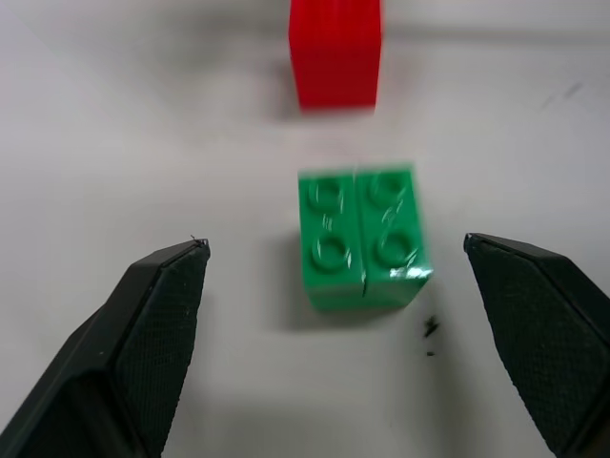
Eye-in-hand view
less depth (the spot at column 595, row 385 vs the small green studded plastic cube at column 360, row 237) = The spot at column 595, row 385.
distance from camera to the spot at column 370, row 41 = 11.2 cm.
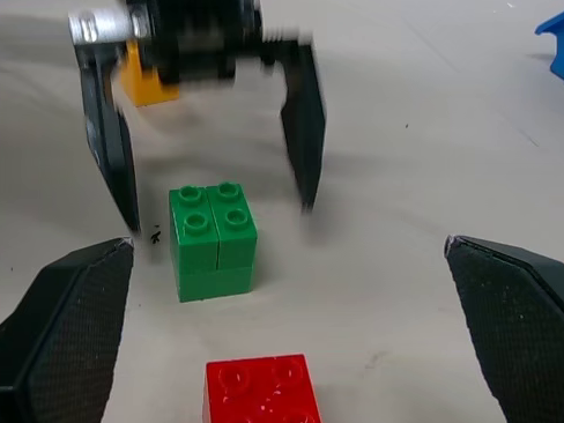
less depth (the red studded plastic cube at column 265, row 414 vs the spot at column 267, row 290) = The red studded plastic cube at column 265, row 414.
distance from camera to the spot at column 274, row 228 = 23.3 cm.
